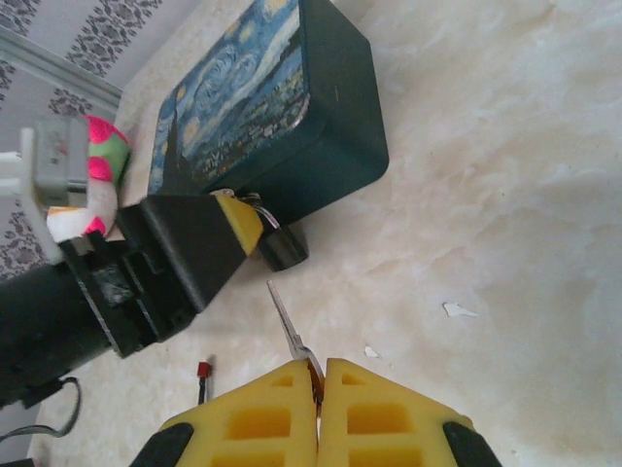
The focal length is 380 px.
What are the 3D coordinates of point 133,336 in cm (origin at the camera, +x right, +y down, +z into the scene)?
(-8.0, 4.4, 17.1)

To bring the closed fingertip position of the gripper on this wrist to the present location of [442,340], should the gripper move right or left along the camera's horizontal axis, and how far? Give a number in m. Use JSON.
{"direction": "right", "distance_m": 0.062}

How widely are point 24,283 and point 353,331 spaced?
0.547ft

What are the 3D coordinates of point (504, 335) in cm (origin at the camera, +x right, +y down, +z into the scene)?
(8.3, 4.2, 16.3)

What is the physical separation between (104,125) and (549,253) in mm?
604

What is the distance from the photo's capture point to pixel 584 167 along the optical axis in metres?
0.159

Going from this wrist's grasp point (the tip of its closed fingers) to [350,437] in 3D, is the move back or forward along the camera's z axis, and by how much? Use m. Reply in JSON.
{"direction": "back", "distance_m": 0.033}

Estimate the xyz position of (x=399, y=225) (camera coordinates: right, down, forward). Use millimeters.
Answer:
(50, -7, 216)

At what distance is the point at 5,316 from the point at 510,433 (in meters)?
0.219

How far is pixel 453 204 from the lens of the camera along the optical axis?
0.197 m

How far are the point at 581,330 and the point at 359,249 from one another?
0.118 metres

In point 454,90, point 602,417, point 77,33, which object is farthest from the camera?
point 77,33

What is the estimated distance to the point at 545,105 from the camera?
17.7cm

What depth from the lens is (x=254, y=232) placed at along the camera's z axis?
0.213 meters

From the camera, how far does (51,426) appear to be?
1.721 feet

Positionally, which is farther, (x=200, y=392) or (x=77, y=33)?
(x=77, y=33)

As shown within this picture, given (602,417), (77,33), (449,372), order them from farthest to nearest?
(77,33)
(449,372)
(602,417)

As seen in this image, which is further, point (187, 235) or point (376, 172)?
point (376, 172)

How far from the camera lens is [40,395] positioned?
17.9cm

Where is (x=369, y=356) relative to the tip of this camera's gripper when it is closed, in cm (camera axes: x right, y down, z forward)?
(3.1, 2.9, 11.3)

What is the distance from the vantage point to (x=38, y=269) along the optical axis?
0.186 m

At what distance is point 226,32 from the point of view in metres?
0.272

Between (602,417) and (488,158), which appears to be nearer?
(602,417)

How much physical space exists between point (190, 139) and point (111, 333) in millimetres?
149

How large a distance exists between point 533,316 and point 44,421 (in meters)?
0.667

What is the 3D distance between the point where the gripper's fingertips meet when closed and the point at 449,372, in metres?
0.106

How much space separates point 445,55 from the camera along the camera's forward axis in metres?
0.227
